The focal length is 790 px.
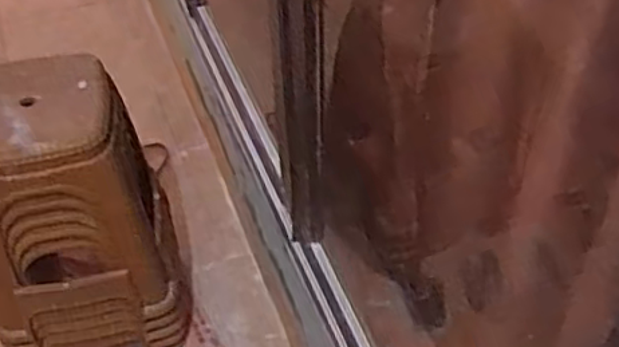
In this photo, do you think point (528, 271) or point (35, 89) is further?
point (528, 271)

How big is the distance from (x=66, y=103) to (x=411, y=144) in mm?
670

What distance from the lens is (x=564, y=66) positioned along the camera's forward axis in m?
1.518

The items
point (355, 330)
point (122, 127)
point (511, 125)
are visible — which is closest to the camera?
point (355, 330)

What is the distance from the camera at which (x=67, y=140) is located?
1282mm

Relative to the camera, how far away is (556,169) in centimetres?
165.9

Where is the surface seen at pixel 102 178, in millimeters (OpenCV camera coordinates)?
(-337, 9, 1284)

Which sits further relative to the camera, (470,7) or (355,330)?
(470,7)

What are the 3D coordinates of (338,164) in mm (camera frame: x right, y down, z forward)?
(60, -19, 1634)

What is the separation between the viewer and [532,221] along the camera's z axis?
171.5cm

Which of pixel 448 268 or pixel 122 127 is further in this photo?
pixel 448 268

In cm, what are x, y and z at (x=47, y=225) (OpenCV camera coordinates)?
(-45.1, 9.0, 135.4)

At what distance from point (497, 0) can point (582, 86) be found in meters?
0.236

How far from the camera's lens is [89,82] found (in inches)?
53.36

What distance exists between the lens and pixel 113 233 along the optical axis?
1.375 meters

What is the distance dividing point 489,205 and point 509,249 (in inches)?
4.37

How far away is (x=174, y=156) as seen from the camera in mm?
1933

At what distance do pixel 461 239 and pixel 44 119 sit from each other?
948 mm

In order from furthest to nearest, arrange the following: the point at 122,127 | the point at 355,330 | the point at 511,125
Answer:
the point at 511,125, the point at 122,127, the point at 355,330

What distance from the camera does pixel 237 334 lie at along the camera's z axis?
5.424 ft

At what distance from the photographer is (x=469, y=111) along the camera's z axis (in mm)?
1671

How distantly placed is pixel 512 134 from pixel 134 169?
78.2 centimetres

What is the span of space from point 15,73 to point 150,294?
1.566 ft
